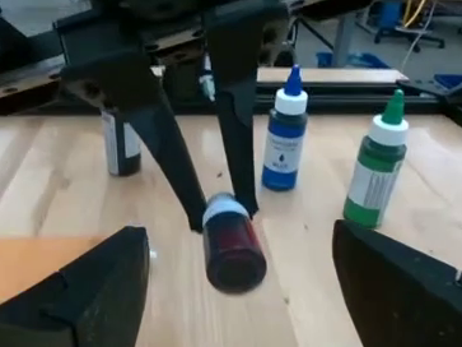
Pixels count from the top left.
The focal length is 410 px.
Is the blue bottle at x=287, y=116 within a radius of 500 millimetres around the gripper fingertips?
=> Yep.
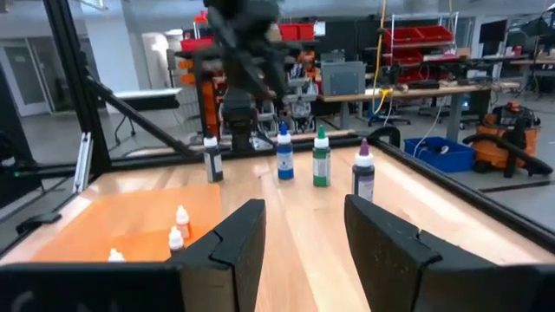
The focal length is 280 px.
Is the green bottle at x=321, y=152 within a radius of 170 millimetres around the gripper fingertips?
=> Nope.
